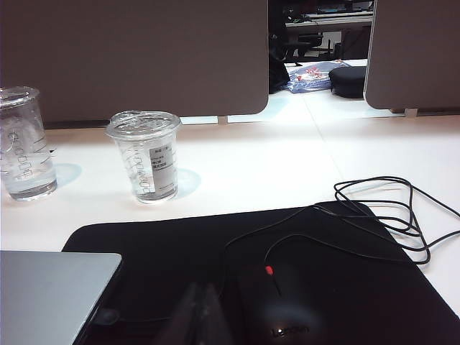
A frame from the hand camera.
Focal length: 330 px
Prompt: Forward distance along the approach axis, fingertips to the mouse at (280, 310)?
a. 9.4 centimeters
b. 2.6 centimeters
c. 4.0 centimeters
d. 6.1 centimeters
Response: a.

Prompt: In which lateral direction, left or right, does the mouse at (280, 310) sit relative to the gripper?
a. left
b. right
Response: b.

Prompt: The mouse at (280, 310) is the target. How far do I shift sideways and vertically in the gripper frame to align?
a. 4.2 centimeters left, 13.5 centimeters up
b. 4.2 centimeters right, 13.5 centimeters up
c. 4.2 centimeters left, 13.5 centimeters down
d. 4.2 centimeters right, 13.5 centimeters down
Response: d.

